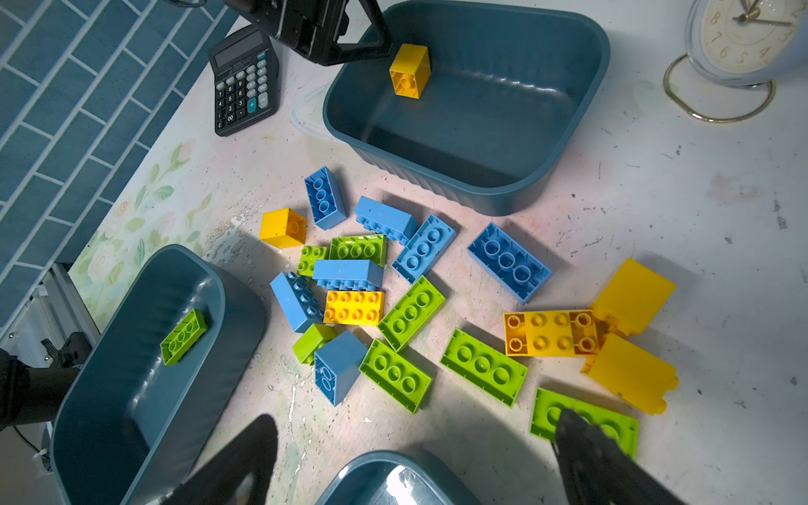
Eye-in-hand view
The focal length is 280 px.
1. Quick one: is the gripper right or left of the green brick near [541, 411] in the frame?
Left.
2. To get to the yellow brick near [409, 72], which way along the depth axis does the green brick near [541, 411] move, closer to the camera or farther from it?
Farther.
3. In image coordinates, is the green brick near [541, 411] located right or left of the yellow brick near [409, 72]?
Right.
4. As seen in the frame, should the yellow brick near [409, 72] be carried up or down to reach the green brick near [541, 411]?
Down.
